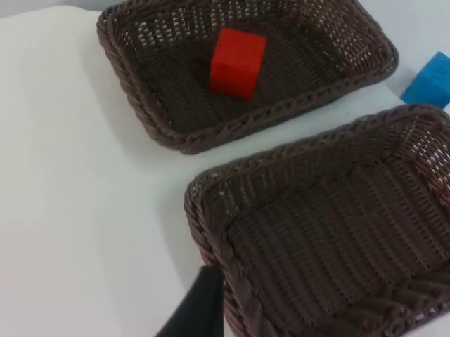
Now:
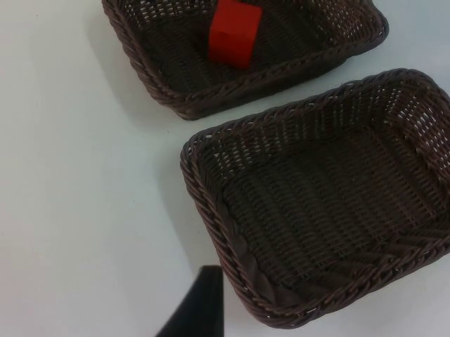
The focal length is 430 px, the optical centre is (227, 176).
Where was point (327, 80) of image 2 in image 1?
[334, 109]
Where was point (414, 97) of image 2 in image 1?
[428, 133]
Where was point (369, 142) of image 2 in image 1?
[379, 176]
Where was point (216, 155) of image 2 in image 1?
[221, 193]
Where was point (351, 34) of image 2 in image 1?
[359, 62]
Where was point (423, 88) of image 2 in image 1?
[438, 123]
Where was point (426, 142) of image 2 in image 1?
[439, 179]
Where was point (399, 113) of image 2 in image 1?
[412, 147]
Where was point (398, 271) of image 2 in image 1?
[410, 324]
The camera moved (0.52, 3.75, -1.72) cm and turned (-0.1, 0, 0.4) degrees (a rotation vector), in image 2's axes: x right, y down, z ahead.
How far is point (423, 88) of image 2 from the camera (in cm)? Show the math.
In image 1: (438, 123)
Lens distortion: small
Without the rotation = (438, 123) rotated by (0.1, 0, -0.4) degrees = (438, 121)
Shift in y = 121 - 88 = 33 px
Pixels from centre = 121 - 176 = -55 px
Depth = (focal length * move down - pixels from centre * move ahead) / shift = (430 * 3.75 - (-55) * (-1.72)) / 33 = (1612.5 - 94.6) / 33 = 1517.9 / 33 = 46.0 cm
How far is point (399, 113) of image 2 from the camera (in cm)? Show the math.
In image 1: (412, 147)
Lens distortion: small
Without the rotation = (412, 147) rotated by (0.1, 0, -0.4) degrees = (412, 145)
Shift in y = 145 - 113 = 32 px
Pixels from centre = 145 - 176 = -31 px
Depth = (focal length * move down - pixels from centre * move ahead) / shift = (430 * 3.75 - (-31) * (-1.72)) / 32 = (1612.5 - 53.32) / 32 = 1559.18 / 32 = 48.7 cm
